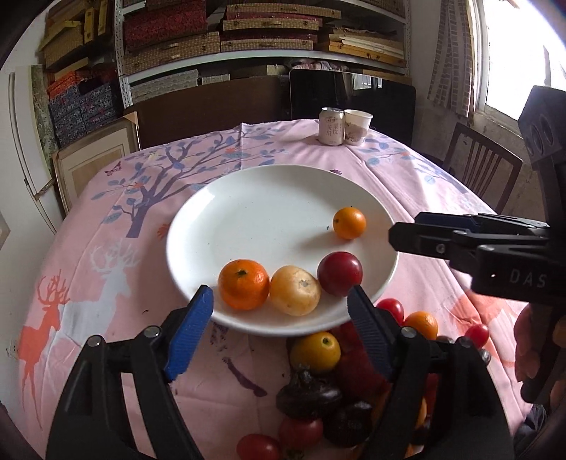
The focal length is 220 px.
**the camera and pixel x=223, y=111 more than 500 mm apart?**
Yes

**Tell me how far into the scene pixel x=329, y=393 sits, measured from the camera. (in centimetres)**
10.9 cm

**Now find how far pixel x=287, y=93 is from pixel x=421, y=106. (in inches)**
40.6 in

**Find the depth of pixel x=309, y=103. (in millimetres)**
1056 mm

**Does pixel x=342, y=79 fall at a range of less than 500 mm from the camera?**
No

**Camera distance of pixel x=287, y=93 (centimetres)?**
106.2 cm

